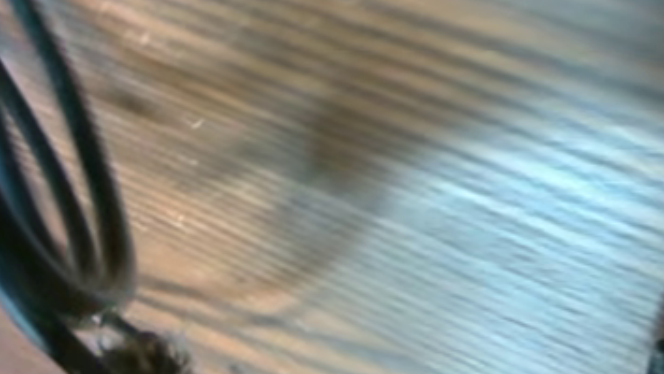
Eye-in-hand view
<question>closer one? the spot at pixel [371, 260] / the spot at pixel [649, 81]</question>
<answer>The spot at pixel [649, 81].</answer>
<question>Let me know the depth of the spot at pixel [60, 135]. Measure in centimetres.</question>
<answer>Estimated at 14.9 cm.</answer>
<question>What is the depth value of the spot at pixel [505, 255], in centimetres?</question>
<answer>The camera is 10.2 cm from the spot at pixel [505, 255].</answer>
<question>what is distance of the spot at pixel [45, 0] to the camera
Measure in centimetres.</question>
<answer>Somewhere near 12.5 cm.</answer>
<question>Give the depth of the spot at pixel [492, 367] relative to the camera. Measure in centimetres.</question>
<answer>That's 12.0 cm.</answer>
